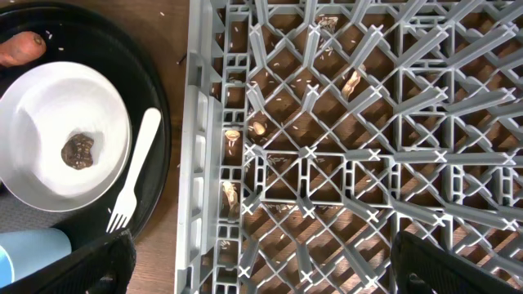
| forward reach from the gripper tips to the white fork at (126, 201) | 7.6 inches |
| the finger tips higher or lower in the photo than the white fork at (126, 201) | Lower |
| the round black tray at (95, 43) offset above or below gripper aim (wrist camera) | 2.0 inches up |
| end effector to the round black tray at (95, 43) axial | 11.8 inches |
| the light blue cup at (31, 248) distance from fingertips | 12.0 inches |
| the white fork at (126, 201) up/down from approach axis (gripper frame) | 4.9 inches down |
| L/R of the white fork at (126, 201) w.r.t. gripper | Left |
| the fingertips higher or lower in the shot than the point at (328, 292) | Higher |
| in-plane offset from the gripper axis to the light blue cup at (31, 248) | 9.3 inches left / 5.4 inches down |
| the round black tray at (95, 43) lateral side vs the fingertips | Left |
